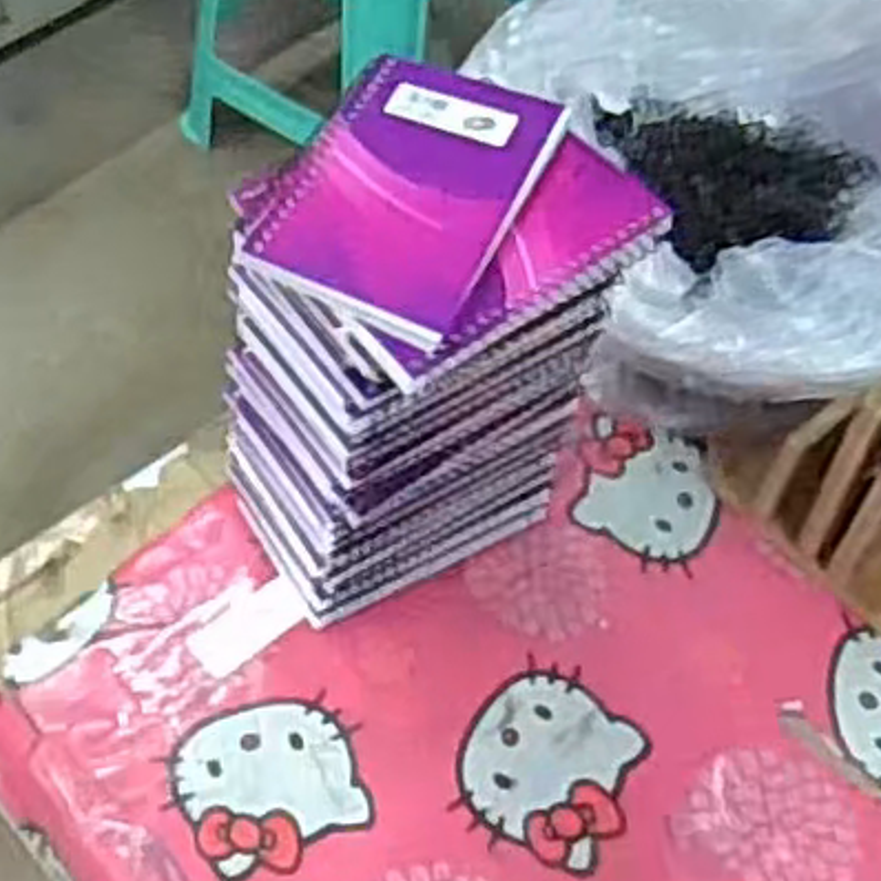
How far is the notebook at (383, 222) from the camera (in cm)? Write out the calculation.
Opposite edges: (466, 76), (334, 308)
True size ≈ 10.2 cm
Size in pixels = √((466 - 334)² + (308 - 76)²) = 267 px
Focal length ≈ 1400 px
Distance from the camera = focal length · true size / size in pixels = 1400 · 10.2 / 267 = 53.5 cm
